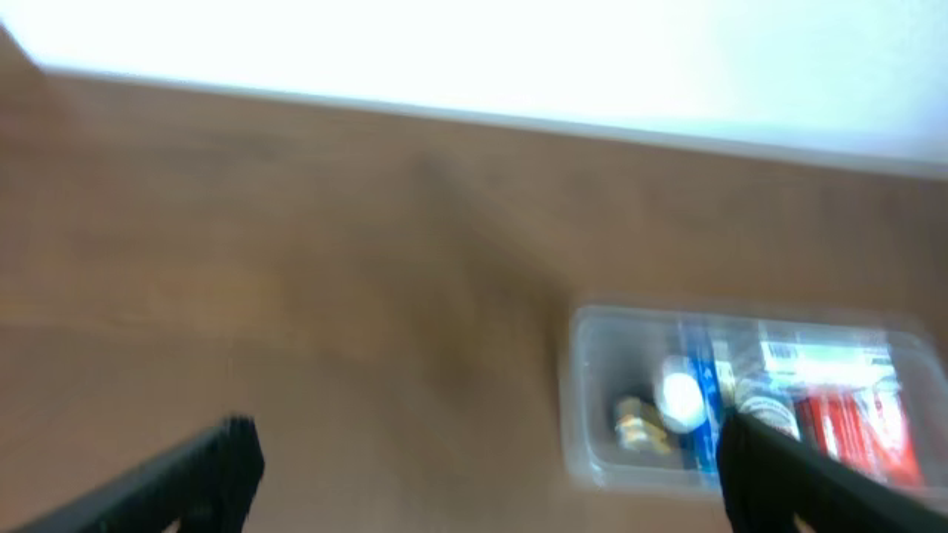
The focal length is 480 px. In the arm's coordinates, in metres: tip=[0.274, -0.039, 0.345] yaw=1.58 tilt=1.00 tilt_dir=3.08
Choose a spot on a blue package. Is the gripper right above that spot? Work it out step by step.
Blue package: at (699, 443)
Spot straight below the gripper: (430, 527)
Gap right in the picture ≈ 0.235 m
Gap up in the picture ≈ 0.066 m
Picture right, in the arm's axes = (cos(yaw), sin(yaw)) = (cos(1.58), sin(1.58)) = (-0.009, 1.000)
Picture up, in the arm's axes = (-sin(yaw), cos(yaw)) = (-1.000, -0.009)
Move = gap right * picture right + gap up * picture up = 0.235 * (-0.009, 1.000) + 0.066 * (-1.000, -0.009) = (-0.068, 0.234) m
Goal = tip + move = (0.274, -0.039) + (-0.068, 0.234) = (0.206, 0.195) m
Distance to move = sqrt((-0.068)^2 + 0.234^2) = 0.244 m
Lined up (within 0.02 m)? 0.244 >= 0.02, so no
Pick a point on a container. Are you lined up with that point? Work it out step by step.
Container: at (627, 339)
Spot straight below the gripper: (430, 527)
Gap right in the picture ≈ 0.179 m
Gap up in the picture ≈ 0.159 m
Picture right, in the arm's axes = (cos(yaw), sin(yaw)) = (cos(1.58), sin(1.58)) = (-0.009, 1.000)
Picture up, in the arm's axes = (-sin(yaw), cos(yaw)) = (-1.000, -0.009)
Move = gap right * picture right + gap up * picture up = 0.179 * (-0.009, 1.000) + 0.159 * (-1.000, -0.009) = (-0.161, 0.178) m
Goal = tip + move = (0.274, -0.039) + (-0.161, 0.178) = (0.113, 0.139) m
Distance to move = sqrt((-0.161)^2 + 0.178^2) = 0.240 m
Lined up (within 0.02 m)? 0.240 >= 0.02, so no
